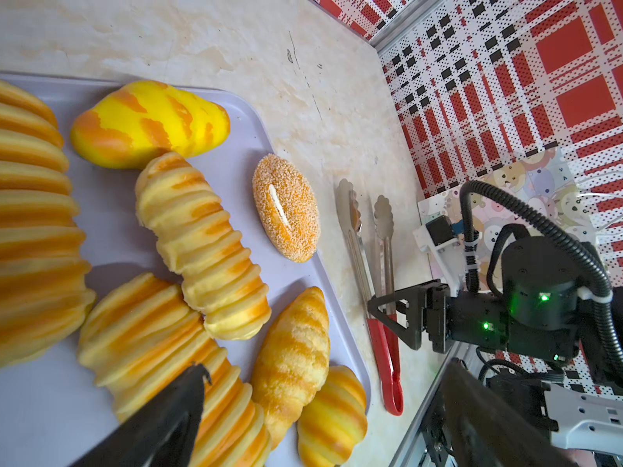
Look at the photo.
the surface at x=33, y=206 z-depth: 0.14 m
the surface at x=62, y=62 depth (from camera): 0.21 m
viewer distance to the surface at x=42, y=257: 0.14 m
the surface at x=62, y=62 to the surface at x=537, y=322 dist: 0.42 m
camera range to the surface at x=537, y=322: 0.21 m
